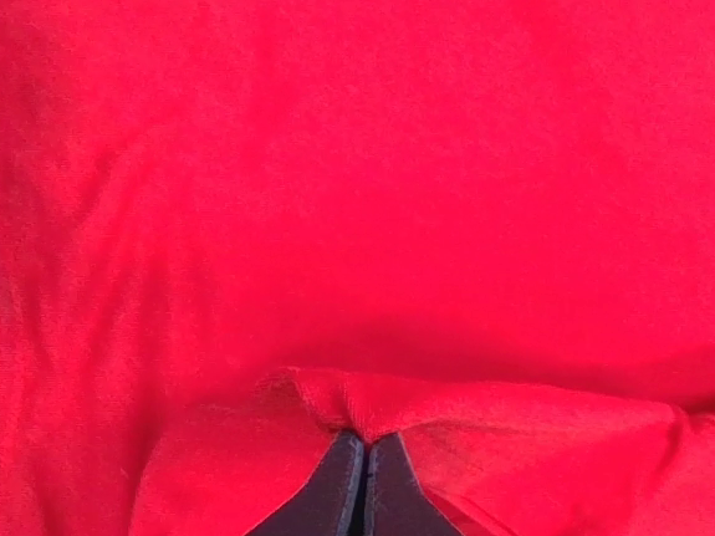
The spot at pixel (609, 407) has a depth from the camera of 30.5cm.
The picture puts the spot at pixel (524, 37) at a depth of 31.0cm.
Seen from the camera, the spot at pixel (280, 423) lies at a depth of 27.9cm.
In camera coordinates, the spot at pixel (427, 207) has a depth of 29.8cm.
